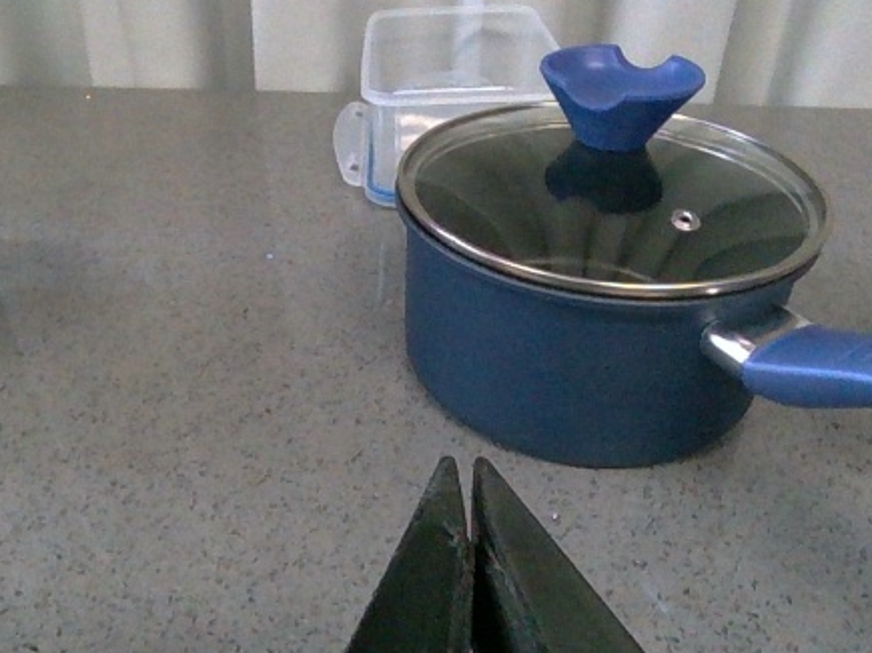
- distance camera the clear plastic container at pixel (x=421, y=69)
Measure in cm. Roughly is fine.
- Roughly 66 cm.
